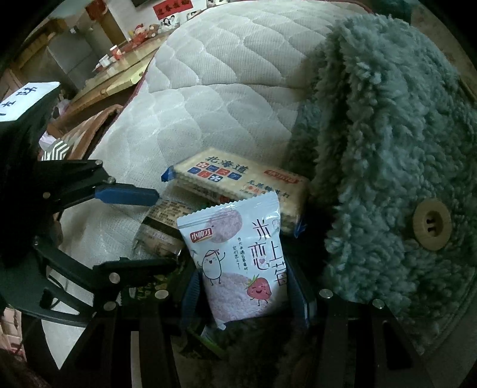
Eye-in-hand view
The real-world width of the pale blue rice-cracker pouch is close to 1.9 in.
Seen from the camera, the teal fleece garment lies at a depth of 2.6 in.
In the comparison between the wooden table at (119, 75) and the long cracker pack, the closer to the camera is the long cracker pack.
